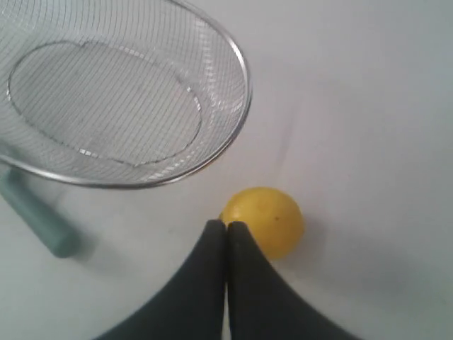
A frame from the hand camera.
In the gripper's forward direction, the gap from the tips to the straight teal handle measures 15.0 centimetres.
The lemon sits 14.4 centimetres from the gripper's fingertips.
To be in line with the straight teal handle, the fingertips should slide 14.0 centimetres to the left.
